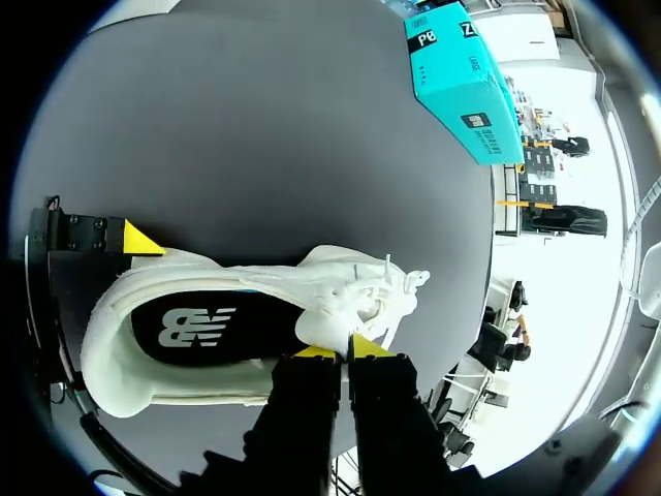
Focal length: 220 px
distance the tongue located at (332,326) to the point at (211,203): 5.3 inches.
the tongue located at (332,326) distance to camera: 4.1 inches.
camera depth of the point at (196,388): 3.7 inches.
